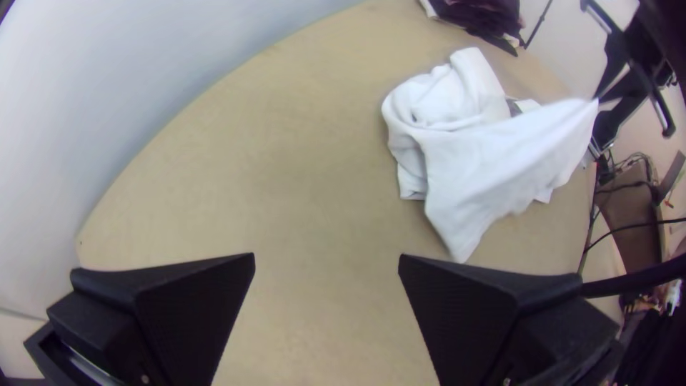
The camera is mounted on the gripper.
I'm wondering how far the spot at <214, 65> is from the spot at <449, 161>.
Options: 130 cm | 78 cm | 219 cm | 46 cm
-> 46 cm
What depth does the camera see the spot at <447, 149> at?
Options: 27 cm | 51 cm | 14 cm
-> 27 cm
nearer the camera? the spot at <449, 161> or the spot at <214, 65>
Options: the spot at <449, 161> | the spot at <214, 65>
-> the spot at <449, 161>
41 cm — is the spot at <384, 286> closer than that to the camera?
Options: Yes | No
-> Yes
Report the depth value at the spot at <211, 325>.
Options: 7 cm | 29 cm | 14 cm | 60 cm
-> 7 cm
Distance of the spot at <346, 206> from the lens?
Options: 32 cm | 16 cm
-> 32 cm
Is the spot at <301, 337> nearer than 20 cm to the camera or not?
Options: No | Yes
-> No
